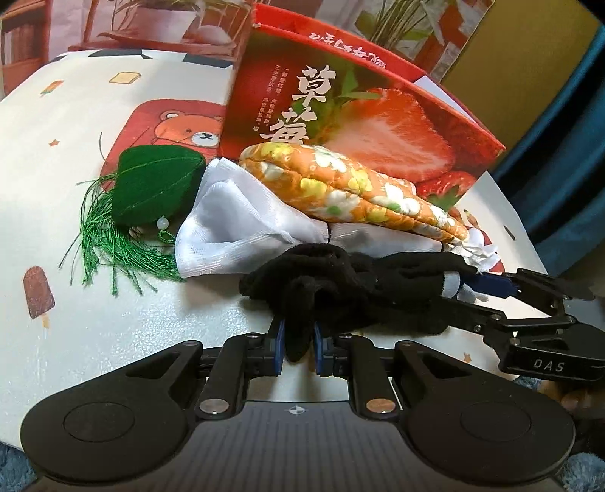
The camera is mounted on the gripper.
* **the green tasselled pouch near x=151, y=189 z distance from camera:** 0.148 m
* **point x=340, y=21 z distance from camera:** 0.489 m
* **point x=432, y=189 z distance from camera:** 0.309 m
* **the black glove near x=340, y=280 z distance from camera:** 0.140 m
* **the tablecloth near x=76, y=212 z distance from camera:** 0.157 m
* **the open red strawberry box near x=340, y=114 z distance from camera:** 0.219 m
